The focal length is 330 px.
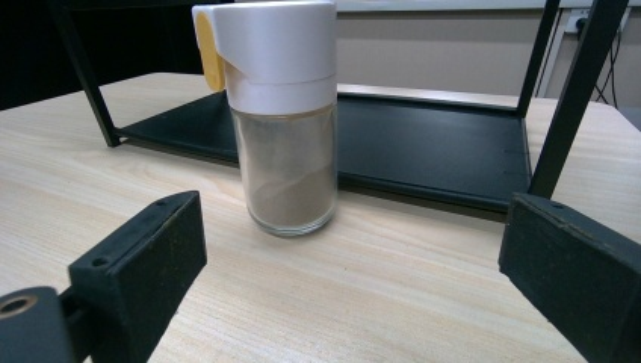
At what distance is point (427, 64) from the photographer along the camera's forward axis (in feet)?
4.57

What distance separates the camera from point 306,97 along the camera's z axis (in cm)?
19.5

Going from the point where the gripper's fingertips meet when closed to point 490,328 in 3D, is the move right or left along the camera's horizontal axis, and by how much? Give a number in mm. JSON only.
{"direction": "right", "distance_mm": 83}

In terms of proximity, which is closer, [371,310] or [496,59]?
[371,310]

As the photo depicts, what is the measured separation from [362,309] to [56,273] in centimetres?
20.1

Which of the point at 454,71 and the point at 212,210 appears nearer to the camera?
the point at 212,210

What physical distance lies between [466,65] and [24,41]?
1.50m

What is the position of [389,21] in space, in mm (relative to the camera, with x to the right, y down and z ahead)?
(294, -675, 1388)

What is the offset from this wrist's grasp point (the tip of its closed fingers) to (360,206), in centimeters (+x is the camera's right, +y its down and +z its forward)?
(2.6, 1.5, 16.8)

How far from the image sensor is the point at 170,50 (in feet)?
4.59

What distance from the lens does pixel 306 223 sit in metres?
0.24

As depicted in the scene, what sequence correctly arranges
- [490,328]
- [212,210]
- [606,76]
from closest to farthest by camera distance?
[490,328] < [212,210] < [606,76]

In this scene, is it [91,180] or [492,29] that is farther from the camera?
[492,29]

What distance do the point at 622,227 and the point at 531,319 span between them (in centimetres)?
15.3

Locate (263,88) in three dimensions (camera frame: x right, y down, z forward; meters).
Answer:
(-0.032, -0.053, 0.188)

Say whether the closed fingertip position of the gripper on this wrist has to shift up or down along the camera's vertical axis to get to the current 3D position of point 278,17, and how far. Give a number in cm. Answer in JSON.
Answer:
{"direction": "up", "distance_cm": 9.0}

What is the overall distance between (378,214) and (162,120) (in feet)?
1.10

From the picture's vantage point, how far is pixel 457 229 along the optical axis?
0.824 ft

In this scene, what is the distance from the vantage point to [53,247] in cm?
23.9

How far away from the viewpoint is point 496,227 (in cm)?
25.1

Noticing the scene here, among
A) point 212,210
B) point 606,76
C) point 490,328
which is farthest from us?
point 606,76

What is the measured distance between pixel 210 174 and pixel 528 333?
0.946ft

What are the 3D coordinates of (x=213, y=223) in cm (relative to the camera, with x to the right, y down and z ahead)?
(-8.4, 3.3, 26.1)

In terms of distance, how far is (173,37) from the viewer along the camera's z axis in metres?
1.36

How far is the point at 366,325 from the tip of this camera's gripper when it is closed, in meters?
0.10

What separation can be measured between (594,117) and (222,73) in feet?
1.81

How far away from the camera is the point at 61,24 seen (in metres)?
0.32
